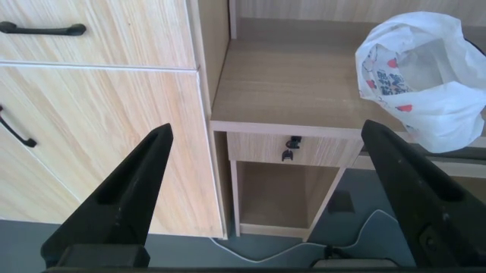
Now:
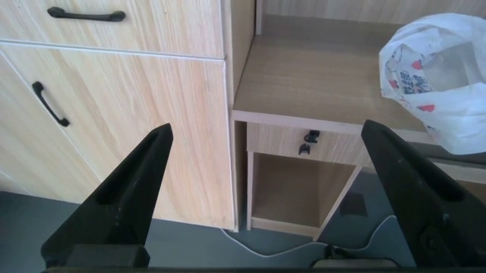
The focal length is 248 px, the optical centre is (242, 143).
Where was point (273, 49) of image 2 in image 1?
[250, 54]
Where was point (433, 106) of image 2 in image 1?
[410, 106]
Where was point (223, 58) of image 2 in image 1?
[196, 69]
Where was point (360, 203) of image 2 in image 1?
[347, 200]
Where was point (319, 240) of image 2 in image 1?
[309, 241]
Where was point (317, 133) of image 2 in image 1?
[299, 138]
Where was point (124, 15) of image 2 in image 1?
[84, 28]
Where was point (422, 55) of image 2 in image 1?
[397, 53]
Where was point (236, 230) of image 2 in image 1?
[225, 238]
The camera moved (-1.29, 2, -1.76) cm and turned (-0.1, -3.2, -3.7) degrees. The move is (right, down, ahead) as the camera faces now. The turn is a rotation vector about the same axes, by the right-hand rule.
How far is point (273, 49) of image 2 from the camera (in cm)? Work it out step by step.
In image 1: (250, 54)
Lens distortion: small
Without the rotation = (250, 54) rotated by (0.1, 3.2, 3.7) degrees = (270, 54)
Parallax in y = 54 − 49 = 5 px, too small to triangulate
Depth by eye ≈ 66.3 cm
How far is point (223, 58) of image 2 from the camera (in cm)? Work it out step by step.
In image 1: (196, 69)
Lens distortion: small
Without the rotation = (196, 69) rotated by (0.1, 3.2, 3.7) degrees = (215, 67)
Parallax in y = 67 − 58 = 9 px, too small to triangulate
Depth by eye ≈ 42.8 cm
